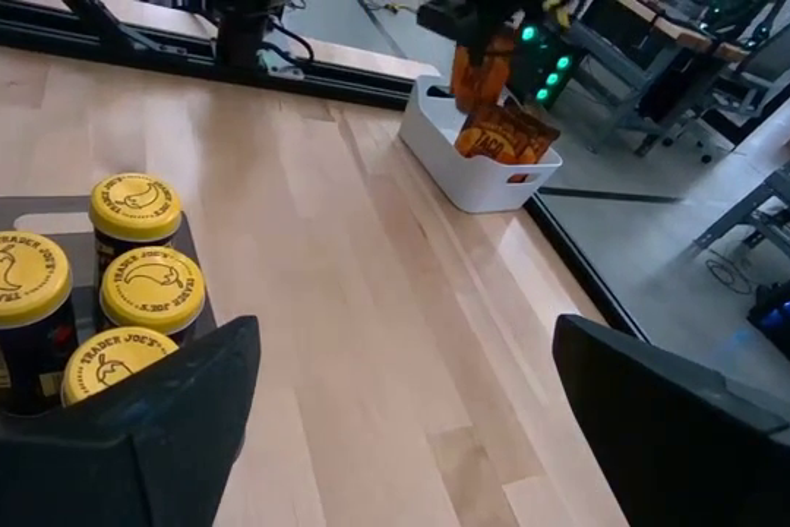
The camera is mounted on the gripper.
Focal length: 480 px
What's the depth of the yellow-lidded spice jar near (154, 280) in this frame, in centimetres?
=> about 24.2 centimetres
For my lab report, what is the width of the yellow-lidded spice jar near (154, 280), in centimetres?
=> about 5.0 centimetres
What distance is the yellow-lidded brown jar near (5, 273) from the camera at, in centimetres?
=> about 21.8 centimetres
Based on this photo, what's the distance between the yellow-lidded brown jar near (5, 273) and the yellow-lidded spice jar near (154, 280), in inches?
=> about 2.5 inches
